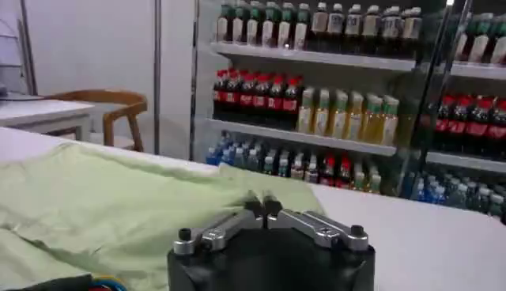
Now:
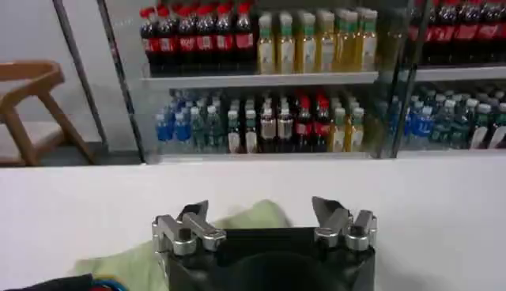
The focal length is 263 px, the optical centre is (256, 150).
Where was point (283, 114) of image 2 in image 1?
[310, 167]
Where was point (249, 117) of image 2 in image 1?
[282, 164]
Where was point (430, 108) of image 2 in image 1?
[443, 188]
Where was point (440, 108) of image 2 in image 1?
[454, 190]
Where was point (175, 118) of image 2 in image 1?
[223, 153]
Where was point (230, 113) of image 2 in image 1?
[267, 158]
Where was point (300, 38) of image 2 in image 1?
[334, 110]
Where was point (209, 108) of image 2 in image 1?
[251, 151]
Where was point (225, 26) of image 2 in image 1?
[277, 91]
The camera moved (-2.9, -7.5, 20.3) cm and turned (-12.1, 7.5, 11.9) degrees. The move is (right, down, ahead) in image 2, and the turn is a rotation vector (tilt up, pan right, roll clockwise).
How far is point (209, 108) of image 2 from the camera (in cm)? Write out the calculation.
Same point in image 1: (251, 151)
Lens distortion: small
Corrected for the turn = (251, 151) rotated by (12.1, -7.5, -11.9) degrees = (210, 99)
Parallax in y = 99 - 108 = -9 px, too small to triangulate
Depth by eye ≈ 105.9 cm
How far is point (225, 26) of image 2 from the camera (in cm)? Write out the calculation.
Same point in image 1: (277, 91)
Lens distortion: small
Corrected for the turn = (277, 91) rotated by (12.1, -7.5, -11.9) degrees = (223, 29)
Parallax in y = 29 - 26 = 3 px, too small to triangulate
Depth by eye ≈ 92.1 cm
